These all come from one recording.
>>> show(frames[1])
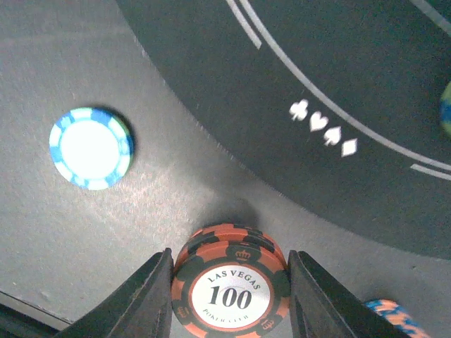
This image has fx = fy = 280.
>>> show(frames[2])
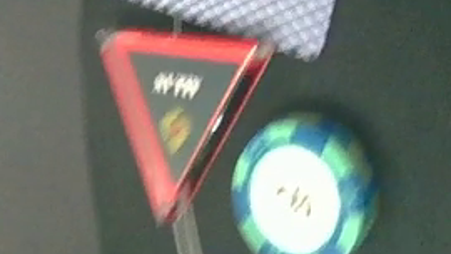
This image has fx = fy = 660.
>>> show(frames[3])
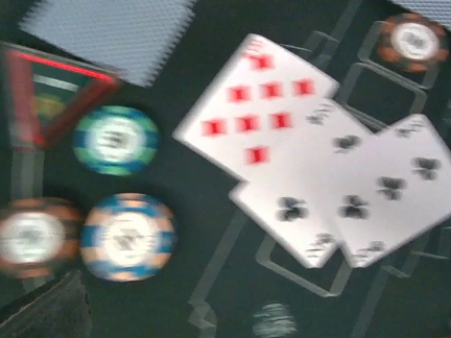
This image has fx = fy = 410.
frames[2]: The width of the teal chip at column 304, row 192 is 1.5 inches.
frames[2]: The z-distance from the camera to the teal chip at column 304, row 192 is 6.7 inches.
